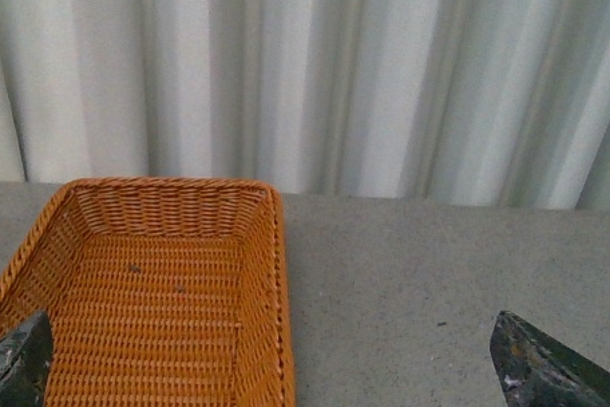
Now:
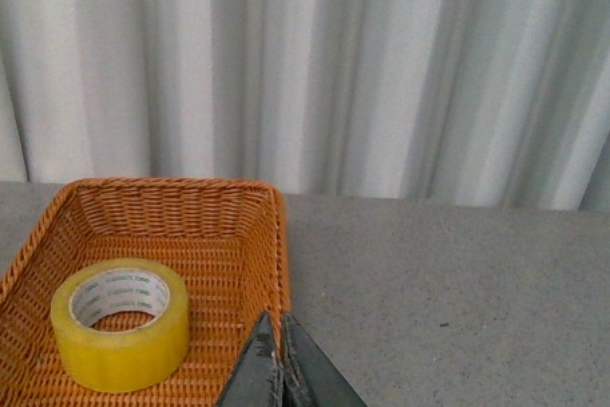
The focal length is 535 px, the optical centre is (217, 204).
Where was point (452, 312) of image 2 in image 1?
[450, 311]
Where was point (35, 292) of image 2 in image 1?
[33, 292]
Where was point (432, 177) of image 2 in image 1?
[430, 177]
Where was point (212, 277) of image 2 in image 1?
[209, 277]
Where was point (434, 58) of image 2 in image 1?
[431, 58]
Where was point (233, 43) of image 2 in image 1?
[231, 43]
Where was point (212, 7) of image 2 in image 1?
[209, 7]
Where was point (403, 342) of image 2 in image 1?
[400, 341]
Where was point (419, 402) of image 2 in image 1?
[416, 401]
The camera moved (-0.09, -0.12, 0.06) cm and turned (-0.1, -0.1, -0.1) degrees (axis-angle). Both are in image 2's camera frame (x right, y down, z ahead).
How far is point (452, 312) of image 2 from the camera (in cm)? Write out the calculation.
Match in image 1: (450, 311)
Lens distortion: small
With the camera's turn undone = (450, 311) rotated by (0.1, 0.1, 0.1) degrees = (451, 311)
Shift in x = 451 - 452 = -1 px, too small to triangulate
Estimated depth ≈ 51.4 cm
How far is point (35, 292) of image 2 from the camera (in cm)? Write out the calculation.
Match in image 1: (33, 292)
Lens distortion: small
With the camera's turn undone = (33, 292) rotated by (0.1, 0.1, 0.1) degrees = (34, 291)
Shift in x = 34 - 35 = -1 px, too small to triangulate
Estimated depth ≈ 48.1 cm
